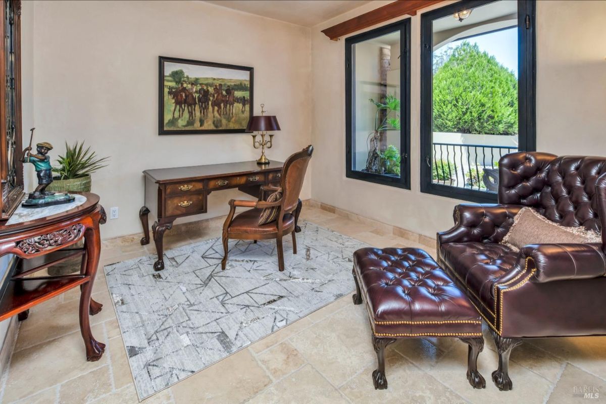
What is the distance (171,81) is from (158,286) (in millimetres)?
2272

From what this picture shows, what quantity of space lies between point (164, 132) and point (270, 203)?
5.61ft

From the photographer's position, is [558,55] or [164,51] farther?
[164,51]

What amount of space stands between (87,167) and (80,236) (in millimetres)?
1789

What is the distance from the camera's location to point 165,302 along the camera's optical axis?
7.84 ft

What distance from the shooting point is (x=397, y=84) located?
12.5ft

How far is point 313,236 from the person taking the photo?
3861mm

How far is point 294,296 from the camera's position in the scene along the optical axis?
2488 millimetres

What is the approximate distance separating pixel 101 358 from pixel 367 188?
3338 mm

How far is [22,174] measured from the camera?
87.7 inches

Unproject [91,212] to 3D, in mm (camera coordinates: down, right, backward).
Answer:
(55, -1132, -1755)

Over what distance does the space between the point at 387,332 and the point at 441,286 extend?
0.40 meters

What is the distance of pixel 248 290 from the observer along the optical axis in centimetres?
257

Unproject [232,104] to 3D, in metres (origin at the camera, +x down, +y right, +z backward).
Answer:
(-1.22, -0.88, -4.11)

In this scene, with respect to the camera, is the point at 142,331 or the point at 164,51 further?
the point at 164,51

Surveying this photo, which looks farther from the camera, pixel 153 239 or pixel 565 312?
pixel 153 239

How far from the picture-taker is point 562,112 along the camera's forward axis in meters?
2.53

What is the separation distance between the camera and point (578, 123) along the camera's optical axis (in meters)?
2.45

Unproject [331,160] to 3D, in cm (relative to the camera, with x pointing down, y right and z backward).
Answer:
(-60, 41, -480)

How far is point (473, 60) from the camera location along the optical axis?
10.2ft

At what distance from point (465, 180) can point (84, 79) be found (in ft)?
12.7

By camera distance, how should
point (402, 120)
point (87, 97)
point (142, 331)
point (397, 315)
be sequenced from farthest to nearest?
1. point (402, 120)
2. point (87, 97)
3. point (142, 331)
4. point (397, 315)

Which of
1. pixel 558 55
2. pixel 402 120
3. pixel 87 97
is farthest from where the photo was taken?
pixel 402 120
